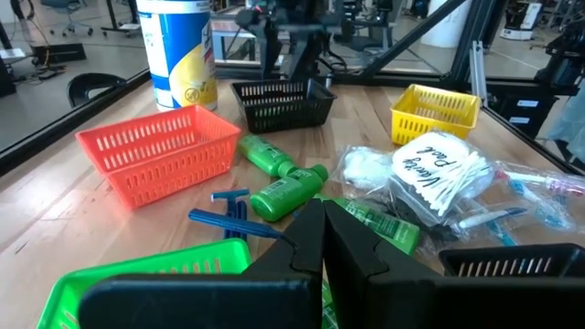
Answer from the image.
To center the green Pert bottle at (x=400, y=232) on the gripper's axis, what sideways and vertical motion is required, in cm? The sideways and vertical offset from the gripper's axis to the green Pert bottle at (x=400, y=232) is 8.3 cm right and 8.8 cm down.
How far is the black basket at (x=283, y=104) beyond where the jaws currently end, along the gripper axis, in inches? Ignoring sideways offset, the black basket at (x=283, y=104) is ahead of the fingertips along the approach axis by 14.4 in.
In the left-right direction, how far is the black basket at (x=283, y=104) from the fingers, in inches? The left/right gap between the gripper fingers and the black basket at (x=283, y=104) measures 1.1 in left.
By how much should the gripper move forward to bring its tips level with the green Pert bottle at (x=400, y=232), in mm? The fingertips would draw even with the green Pert bottle at (x=400, y=232) after a forward move of 130 mm.
